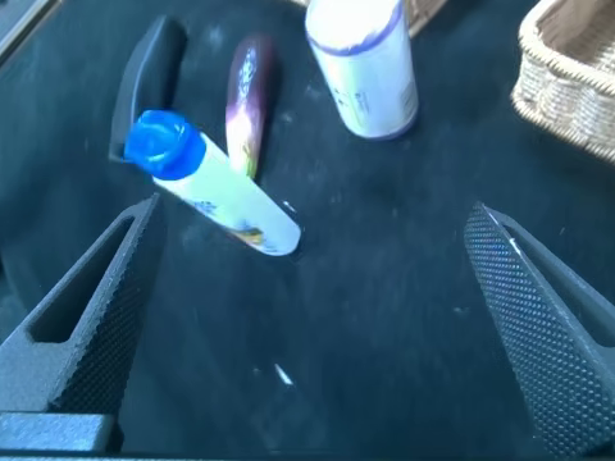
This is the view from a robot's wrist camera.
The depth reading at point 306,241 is 351 mm.
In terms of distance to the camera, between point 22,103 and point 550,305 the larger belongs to point 22,103.
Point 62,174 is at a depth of 498 mm.
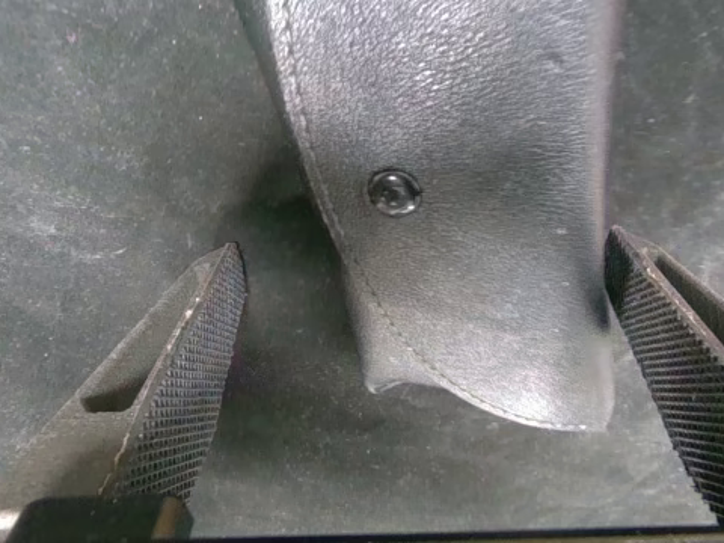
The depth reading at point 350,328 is 145 mm.
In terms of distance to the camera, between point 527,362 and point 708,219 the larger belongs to point 708,219.
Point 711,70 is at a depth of 115 mm.
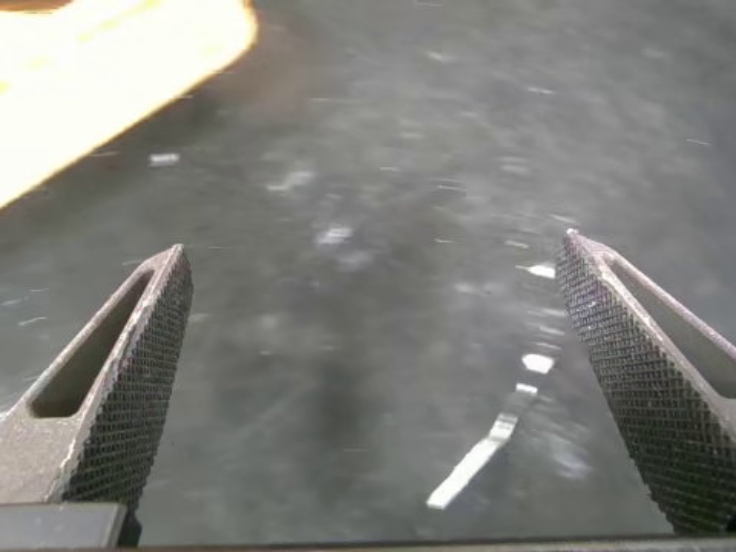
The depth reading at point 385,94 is 267 mm.
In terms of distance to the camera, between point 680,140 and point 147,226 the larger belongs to point 680,140.
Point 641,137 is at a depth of 290 mm.
